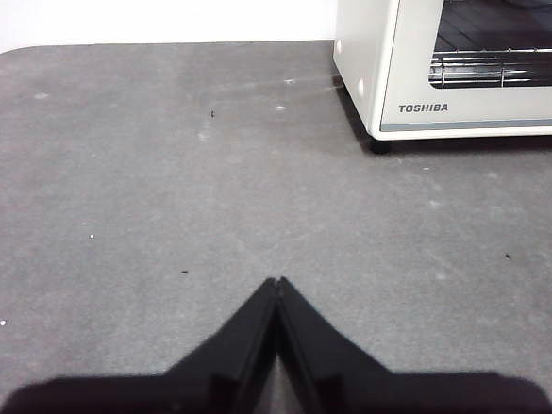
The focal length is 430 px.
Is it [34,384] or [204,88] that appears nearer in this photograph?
[34,384]

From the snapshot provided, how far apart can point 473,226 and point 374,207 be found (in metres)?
0.072

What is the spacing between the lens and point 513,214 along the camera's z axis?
0.326 metres

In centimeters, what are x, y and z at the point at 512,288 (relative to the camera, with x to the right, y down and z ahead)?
(14.7, 5.0, 26.7)

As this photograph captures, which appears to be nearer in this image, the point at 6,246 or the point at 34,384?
the point at 34,384

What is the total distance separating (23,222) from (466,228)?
0.326 m

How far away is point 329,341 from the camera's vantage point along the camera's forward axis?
0.090 metres

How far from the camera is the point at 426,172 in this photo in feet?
1.225

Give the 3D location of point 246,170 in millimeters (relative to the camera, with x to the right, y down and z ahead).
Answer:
(-26, -33, 378)

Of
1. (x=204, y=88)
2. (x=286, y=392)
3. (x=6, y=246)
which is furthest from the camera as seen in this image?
(x=204, y=88)

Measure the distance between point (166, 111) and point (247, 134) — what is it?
107mm

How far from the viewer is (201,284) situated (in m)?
0.271

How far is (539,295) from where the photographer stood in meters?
0.262

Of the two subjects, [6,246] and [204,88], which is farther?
[204,88]

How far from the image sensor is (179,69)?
1.890ft

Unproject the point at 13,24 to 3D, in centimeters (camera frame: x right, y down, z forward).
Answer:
(-38.9, -27.1, 63.6)

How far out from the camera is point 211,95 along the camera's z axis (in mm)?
506

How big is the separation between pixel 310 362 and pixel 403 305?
0.627ft

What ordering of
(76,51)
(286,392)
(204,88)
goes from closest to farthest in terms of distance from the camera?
(286,392), (204,88), (76,51)

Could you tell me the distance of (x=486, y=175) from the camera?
36.7 cm

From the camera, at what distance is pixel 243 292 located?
26.6 centimetres

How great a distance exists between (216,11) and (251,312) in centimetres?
63.5

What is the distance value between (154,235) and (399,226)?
0.586 ft
